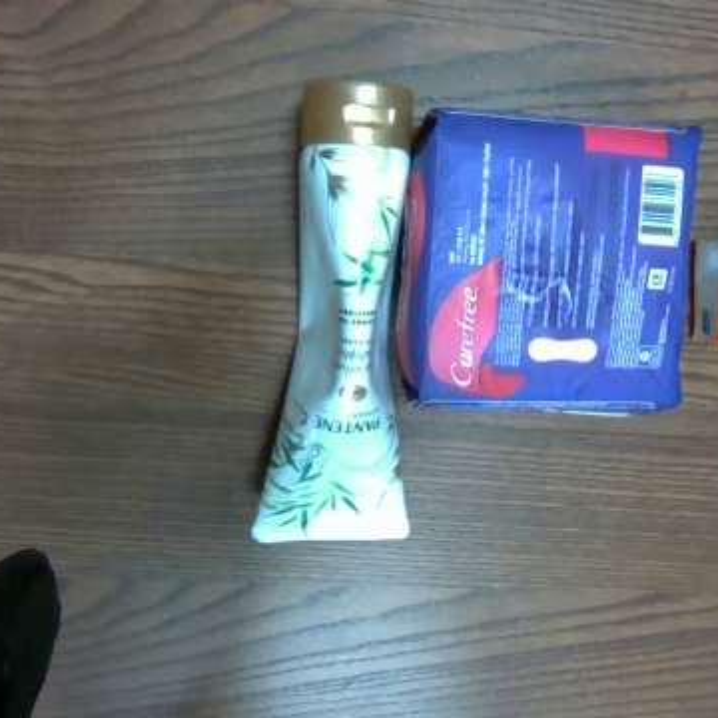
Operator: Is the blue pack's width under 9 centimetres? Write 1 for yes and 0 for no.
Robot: 0
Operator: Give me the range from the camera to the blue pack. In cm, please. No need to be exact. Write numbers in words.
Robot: twenty-seven centimetres
